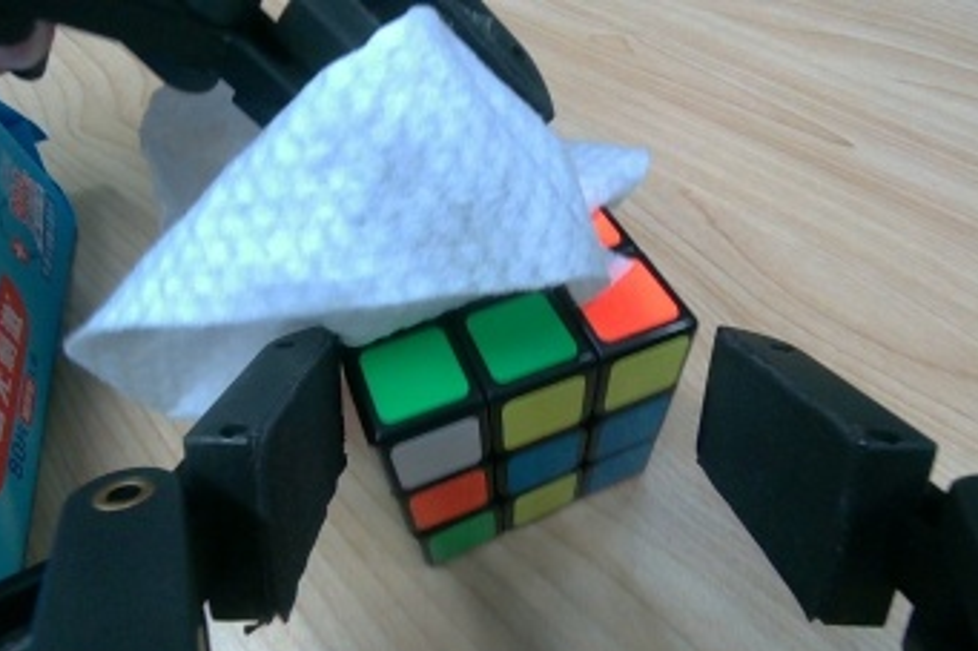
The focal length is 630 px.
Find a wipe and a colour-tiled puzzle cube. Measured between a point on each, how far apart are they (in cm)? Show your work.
Wipe: pixel (400, 205), depth ~ 8.5 cm
Colour-tiled puzzle cube: pixel (509, 394), depth ~ 8.4 cm
Difference in the image plane ~ 3.0 cm
Depth difference = 8.5 - 8.4 = 0.1 cm
Total distance = sqrt(difference in the image plane**2 + depth difference**2) = sqrt(3.0**2 + 0.1**2) = 3.0 cm
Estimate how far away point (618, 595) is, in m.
0.128
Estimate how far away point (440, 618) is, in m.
0.128
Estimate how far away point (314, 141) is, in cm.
8.4
